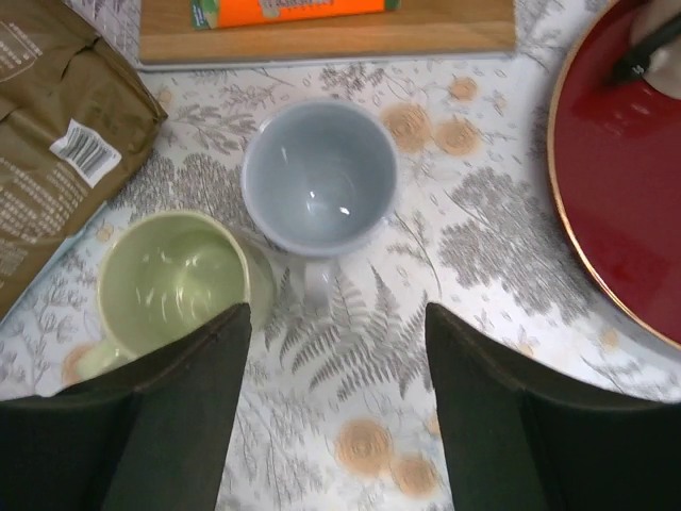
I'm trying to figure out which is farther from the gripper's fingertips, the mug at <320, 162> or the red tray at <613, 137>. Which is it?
The red tray.

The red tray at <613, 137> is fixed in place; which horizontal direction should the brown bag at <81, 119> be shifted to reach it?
Right.

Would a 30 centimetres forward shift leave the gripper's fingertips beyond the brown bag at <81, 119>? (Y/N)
Y.

